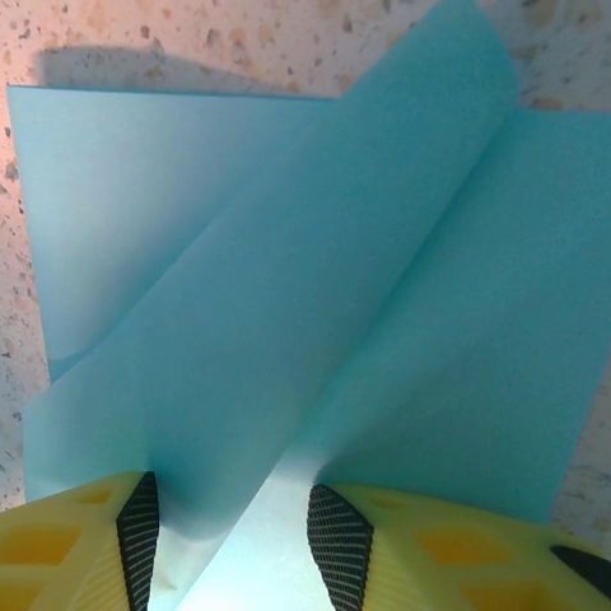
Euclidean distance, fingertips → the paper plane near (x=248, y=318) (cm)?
I estimate 3.6cm.
